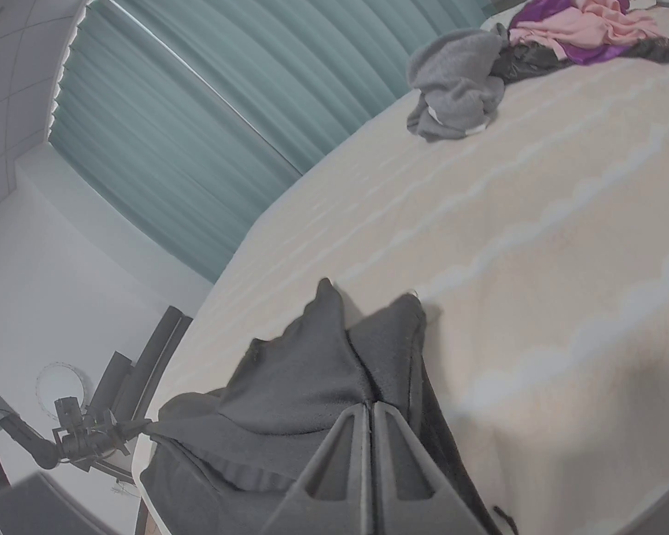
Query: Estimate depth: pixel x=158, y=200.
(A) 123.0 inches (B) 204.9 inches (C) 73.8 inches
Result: (C)
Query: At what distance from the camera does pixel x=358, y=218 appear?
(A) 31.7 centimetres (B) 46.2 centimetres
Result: (A)
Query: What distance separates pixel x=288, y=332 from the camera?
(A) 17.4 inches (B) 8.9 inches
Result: (B)
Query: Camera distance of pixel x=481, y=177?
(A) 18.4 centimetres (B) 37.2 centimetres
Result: (A)
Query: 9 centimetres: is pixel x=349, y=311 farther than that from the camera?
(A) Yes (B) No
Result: (A)
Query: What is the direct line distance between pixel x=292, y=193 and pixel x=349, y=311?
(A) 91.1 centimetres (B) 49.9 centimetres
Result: (A)
